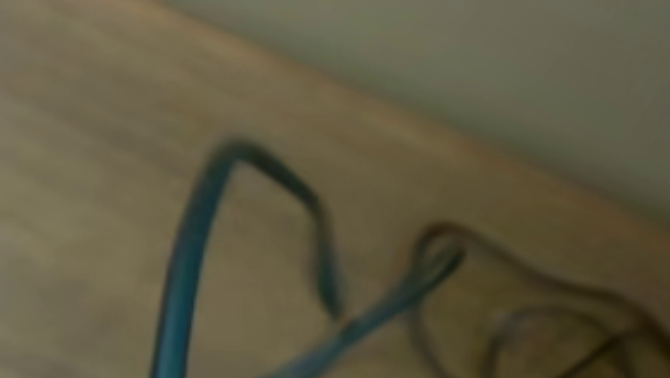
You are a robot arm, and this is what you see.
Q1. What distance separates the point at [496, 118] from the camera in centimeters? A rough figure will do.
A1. 49

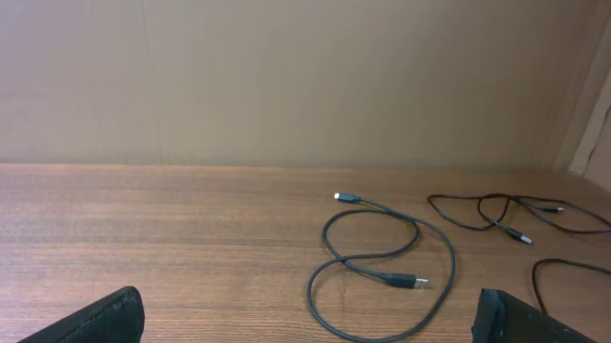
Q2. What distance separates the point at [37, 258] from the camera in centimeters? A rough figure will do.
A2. 39

